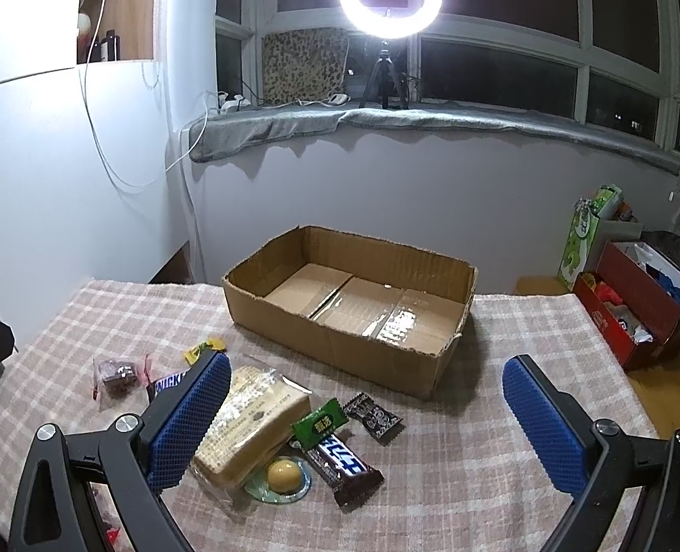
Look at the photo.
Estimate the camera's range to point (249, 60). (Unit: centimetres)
120.3 centimetres.
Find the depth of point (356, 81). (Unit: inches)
46.3 inches.
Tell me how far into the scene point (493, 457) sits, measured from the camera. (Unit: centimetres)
22.4 centimetres.
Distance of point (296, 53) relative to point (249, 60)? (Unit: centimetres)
22.0 centimetres.
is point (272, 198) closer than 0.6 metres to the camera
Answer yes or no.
No.
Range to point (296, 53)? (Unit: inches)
45.9 inches.
